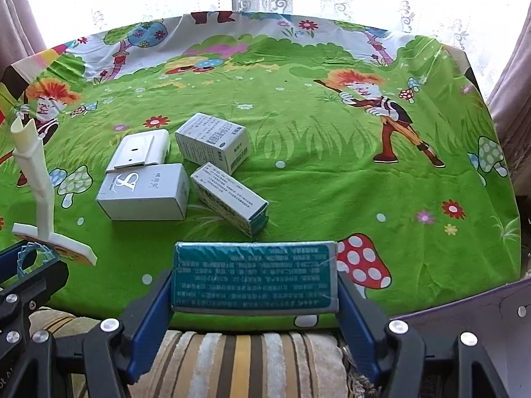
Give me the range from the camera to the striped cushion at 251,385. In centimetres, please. 12.7 centimetres
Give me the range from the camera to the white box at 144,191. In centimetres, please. 22.0 centimetres
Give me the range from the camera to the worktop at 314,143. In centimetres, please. 30.4 centimetres
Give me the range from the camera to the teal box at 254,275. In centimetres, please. 10.2 centimetres
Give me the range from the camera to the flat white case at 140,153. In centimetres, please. 25.0 centimetres
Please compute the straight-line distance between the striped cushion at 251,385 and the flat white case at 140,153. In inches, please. 9.1 inches
